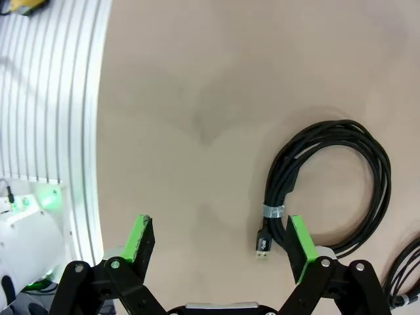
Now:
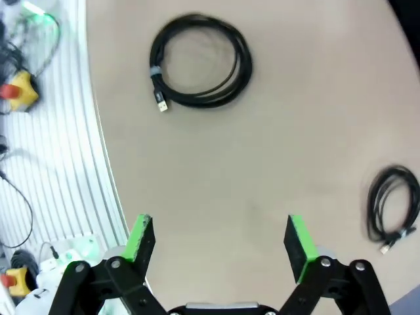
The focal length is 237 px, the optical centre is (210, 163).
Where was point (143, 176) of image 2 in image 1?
[140, 144]
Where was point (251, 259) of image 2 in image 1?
[249, 292]
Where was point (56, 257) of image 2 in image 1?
[11, 201]
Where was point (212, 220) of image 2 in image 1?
[219, 235]
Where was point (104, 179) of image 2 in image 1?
[90, 121]
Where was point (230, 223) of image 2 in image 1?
[240, 245]
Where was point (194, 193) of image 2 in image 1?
[208, 192]
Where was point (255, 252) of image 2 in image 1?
[257, 286]
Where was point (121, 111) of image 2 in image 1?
[138, 39]
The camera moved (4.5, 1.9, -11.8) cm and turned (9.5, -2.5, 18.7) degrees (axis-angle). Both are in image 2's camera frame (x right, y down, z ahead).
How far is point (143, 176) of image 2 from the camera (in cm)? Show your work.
Match in image 1: (140, 144)
Lens distortion: small
With the camera's turn undone = (140, 144) rotated by (-9.5, 2.5, -18.7) degrees = (154, 204)
Shift in y = 204 - 176 = 28 px
Pixels from centre = 204 - 163 = 41 px
Depth = (focal length * move down - pixels from centre * move ahead) / shift = (237 * 1.9 - 41 * (-11.8)) / 28 = (450.3 - (-483.8)) / 28 = 934.1 / 28 = 33.4 cm
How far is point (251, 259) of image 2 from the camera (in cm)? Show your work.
Match in image 1: (249, 292)
Lens distortion: too large to triangulate
Depth ≈ 33.6 cm
